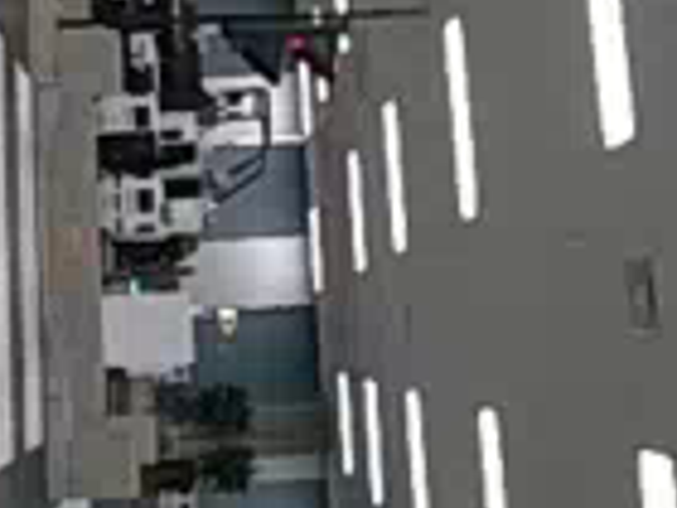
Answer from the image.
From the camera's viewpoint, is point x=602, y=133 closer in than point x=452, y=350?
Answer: Yes
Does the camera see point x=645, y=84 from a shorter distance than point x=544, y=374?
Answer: Yes
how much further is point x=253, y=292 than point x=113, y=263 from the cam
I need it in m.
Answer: 4.46
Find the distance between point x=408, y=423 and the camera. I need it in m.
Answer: 9.12
